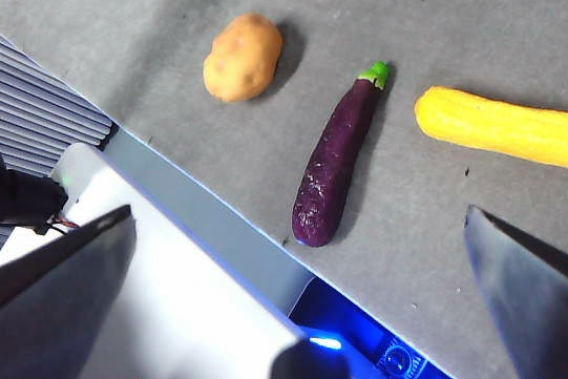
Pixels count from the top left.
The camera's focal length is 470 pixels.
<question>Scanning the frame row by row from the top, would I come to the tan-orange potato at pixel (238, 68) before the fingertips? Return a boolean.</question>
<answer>True</answer>
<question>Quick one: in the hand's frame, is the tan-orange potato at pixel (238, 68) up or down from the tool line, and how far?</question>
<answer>Down by 3.9 cm</answer>
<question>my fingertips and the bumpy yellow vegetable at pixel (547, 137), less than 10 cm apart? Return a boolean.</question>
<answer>False</answer>
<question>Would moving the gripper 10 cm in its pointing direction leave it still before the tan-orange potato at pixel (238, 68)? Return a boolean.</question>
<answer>True</answer>
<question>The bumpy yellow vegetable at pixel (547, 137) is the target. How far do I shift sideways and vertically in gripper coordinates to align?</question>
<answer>Right by 15.8 cm, down by 4.5 cm</answer>
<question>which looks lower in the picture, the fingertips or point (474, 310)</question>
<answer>Point (474, 310)</answer>
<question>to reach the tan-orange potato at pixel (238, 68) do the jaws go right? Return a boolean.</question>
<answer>False</answer>
